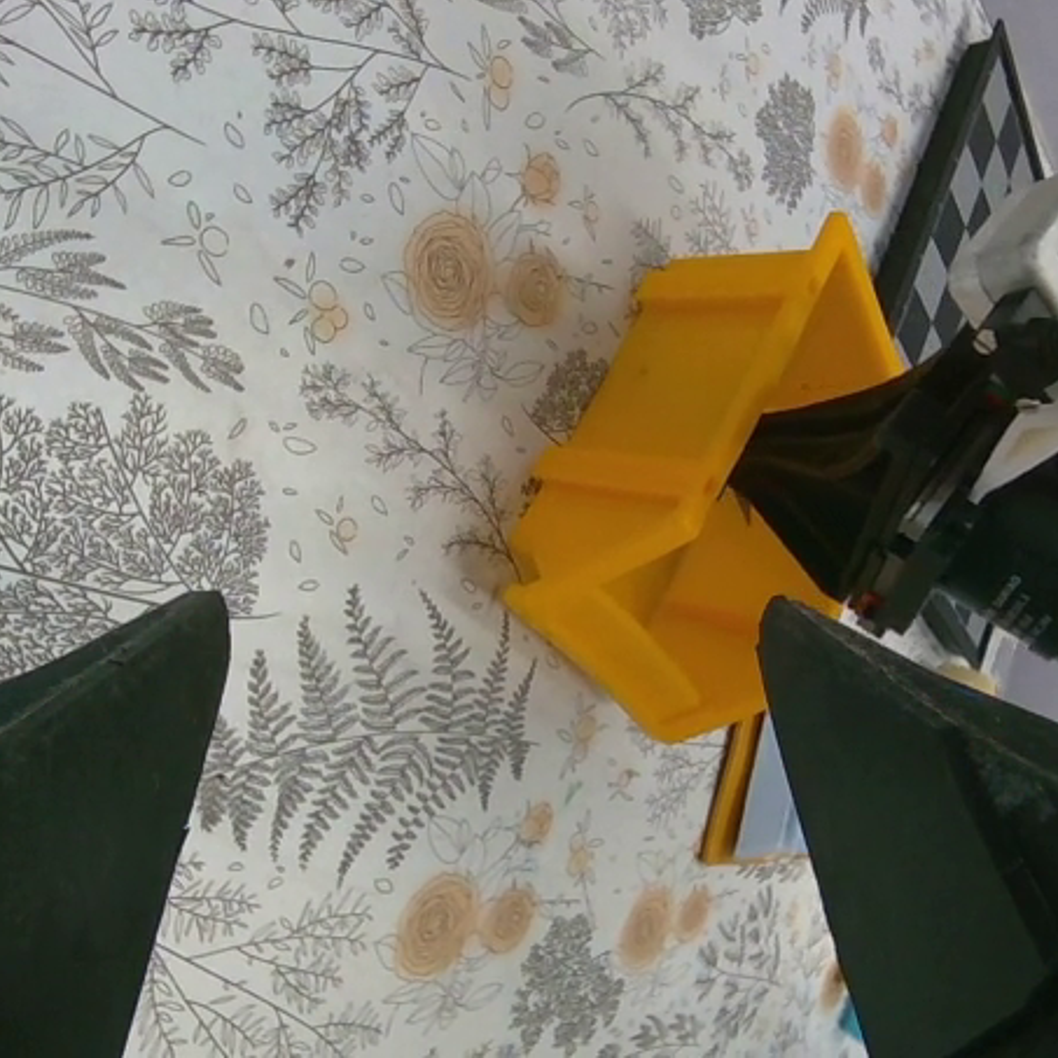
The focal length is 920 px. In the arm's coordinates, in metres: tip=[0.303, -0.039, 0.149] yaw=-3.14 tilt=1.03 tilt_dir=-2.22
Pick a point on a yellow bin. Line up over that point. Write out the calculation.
Yellow bin: at (767, 311)
Going straight down, the gripper lands at: (136, 525)
Gap right in the image ≈ 0.204 m
Gap up in the image ≈ 0.065 m
Image right, in the arm's axes = (cos(yaw), sin(yaw)) = (cos(-3.14), sin(-3.14)) = (-1.000, -0.002)
Image up, in the arm's axes = (-sin(yaw), cos(yaw)) = (0.002, -1.000)
Move = gap right * image right + gap up * image up = 0.204 * (-1.000, -0.002) + 0.065 * (0.002, -1.000) = (-0.204, -0.065) m
New position = tip + move = (0.303, -0.039) + (-0.204, -0.065) = (0.099, -0.104) m
Length of the move = sqrt((-0.204)^2 + (-0.065)^2) = 0.214 m
Lined up before the move (within 0.02 m)? 0.214 >= 0.02, so no
